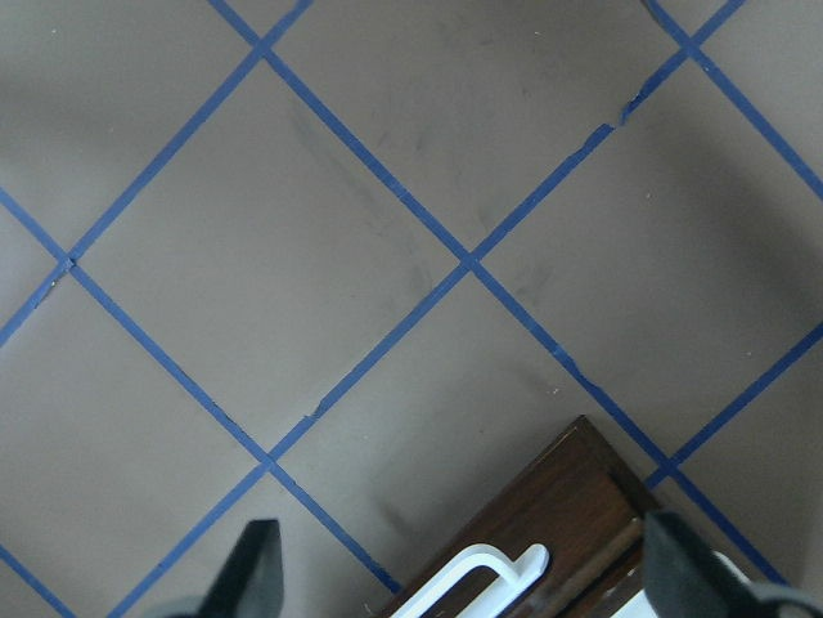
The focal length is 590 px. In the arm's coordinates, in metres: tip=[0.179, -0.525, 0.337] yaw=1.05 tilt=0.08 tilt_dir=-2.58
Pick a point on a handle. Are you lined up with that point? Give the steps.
Handle: pixel (518, 573)
Going straight down, the gripper lands at: (457, 355)
Gap right in the picture ~ 0.034 m
Gap up in the picture ~ -0.105 m
Picture right, in the arm's axes = (cos(yaw), sin(yaw)) = (cos(1.05), sin(1.05)) = (0.498, 0.867)
Picture up, in the arm's axes = (-sin(yaw), cos(yaw)) = (-0.867, 0.498)
Move = gap right * picture right + gap up * picture up = 0.034 * (0.498, 0.867) + (-0.105) * (-0.867, 0.498) = (0.108, -0.023) m
Target = tip + move = (0.179, -0.525) + (0.108, -0.023) = (0.287, -0.548) m
Length of the move = sqrt(0.108**2 + (-0.023)**2) = 0.110 m
Lined up (within 0.02 m)? 0.110 >= 0.02, so no
